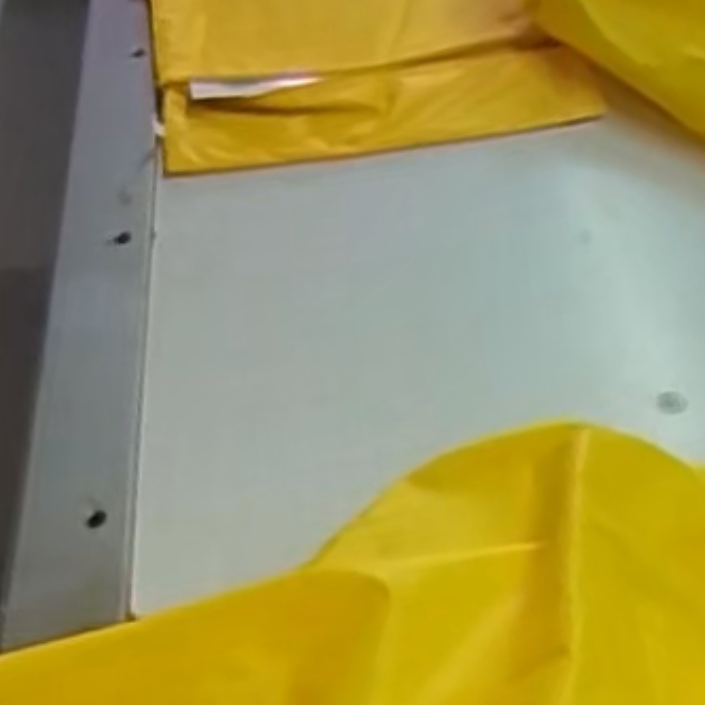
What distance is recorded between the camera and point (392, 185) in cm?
75.2

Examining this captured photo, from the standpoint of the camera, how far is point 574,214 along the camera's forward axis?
0.715 m

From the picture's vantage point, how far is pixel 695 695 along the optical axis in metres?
0.374

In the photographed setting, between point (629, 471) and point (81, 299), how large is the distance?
0.357 metres

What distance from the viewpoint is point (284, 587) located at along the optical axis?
37.0 centimetres

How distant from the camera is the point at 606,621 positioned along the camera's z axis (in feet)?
1.167

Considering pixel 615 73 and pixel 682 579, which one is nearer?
pixel 682 579

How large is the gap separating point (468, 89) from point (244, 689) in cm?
51.4

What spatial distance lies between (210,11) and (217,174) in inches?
6.64

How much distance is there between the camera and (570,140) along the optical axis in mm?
778

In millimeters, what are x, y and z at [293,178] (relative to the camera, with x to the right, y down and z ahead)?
(-34, -100, 758)

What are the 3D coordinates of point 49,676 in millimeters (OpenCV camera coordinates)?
(-82, 88, 372)

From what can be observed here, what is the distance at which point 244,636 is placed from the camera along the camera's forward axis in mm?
368

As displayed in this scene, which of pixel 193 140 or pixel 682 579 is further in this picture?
pixel 193 140

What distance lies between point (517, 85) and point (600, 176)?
91 mm

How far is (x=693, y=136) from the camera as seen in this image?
0.776m

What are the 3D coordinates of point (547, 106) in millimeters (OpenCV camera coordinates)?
(119, -150, 789)

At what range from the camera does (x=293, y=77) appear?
31.55 inches

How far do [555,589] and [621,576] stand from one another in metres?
0.023

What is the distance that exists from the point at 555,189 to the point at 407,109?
10.8cm
